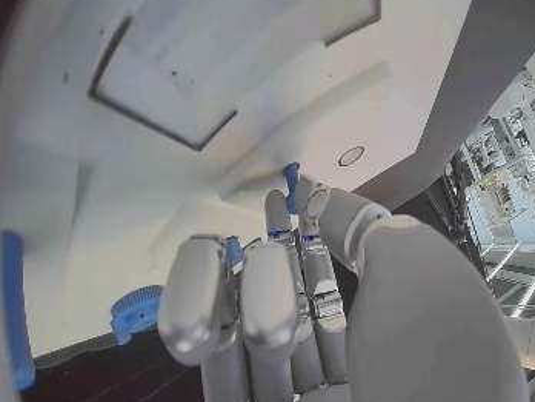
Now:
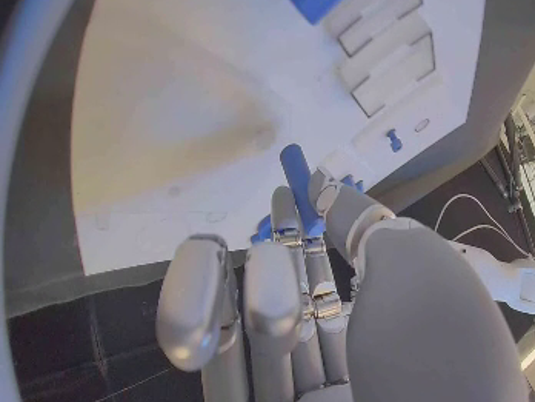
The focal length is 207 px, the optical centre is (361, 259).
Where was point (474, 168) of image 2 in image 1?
[416, 200]
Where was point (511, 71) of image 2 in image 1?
[487, 89]
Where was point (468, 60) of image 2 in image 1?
[443, 50]
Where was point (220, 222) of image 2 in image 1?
[56, 321]
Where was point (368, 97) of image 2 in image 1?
[171, 101]
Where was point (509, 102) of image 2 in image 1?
[470, 130]
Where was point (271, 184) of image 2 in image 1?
[94, 274]
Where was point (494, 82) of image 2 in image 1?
[464, 100]
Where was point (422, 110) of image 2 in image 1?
[352, 130]
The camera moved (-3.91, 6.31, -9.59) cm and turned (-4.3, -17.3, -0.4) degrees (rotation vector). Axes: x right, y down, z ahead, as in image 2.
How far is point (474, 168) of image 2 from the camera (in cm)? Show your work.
Same point in image 1: (416, 200)
Lens distortion: too large to triangulate
Depth by eye ≈ 67.5 cm
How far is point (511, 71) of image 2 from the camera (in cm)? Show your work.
Same point in image 1: (487, 89)
Lens distortion: too large to triangulate
Depth by eye ≈ 20.7 cm
